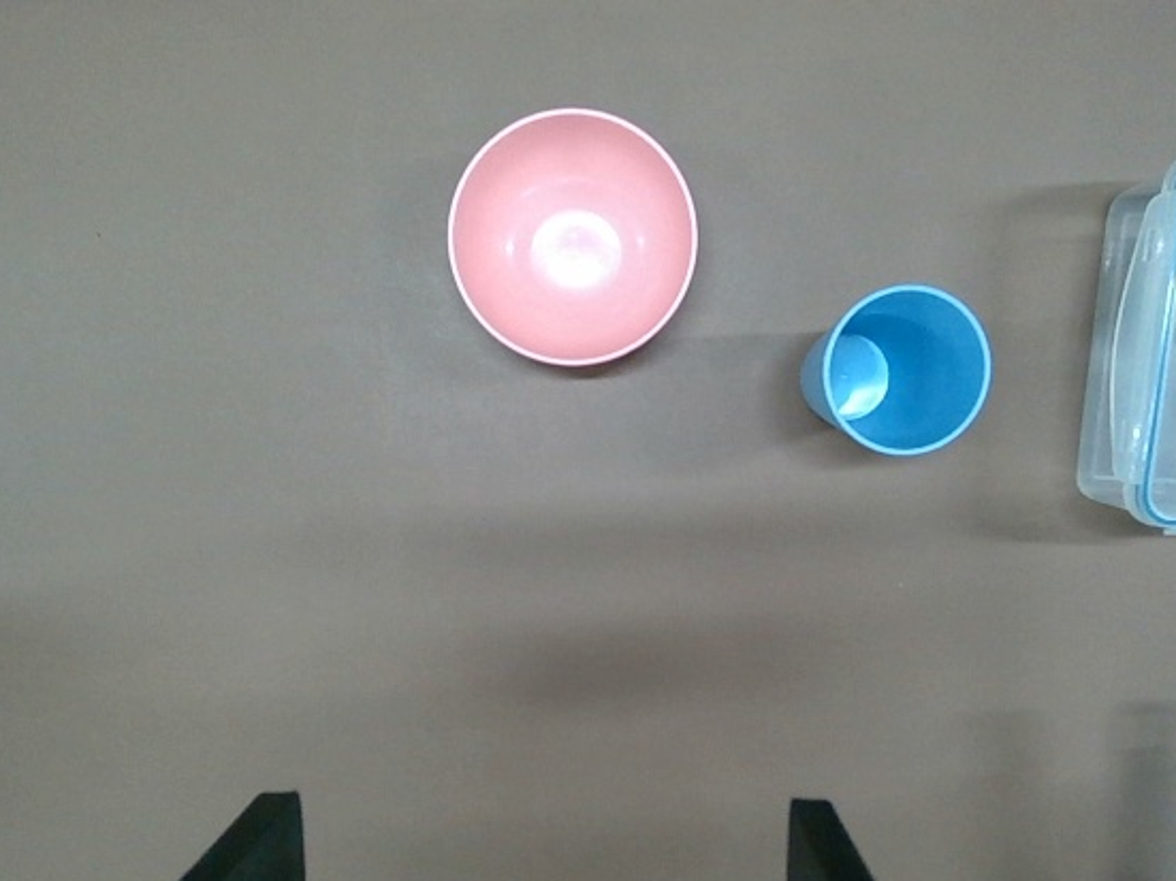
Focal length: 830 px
Within the camera frame, is the blue cup situated up or down from the pink bowl at (570,212)? Answer: down
Would a person carrying the blue cup over to the pink bowl at (570,212) have to move it toward the right or the left side of the photo? Answer: left
Does the pink bowl at (570,212) measure less than 290 millimeters in width? Answer: yes
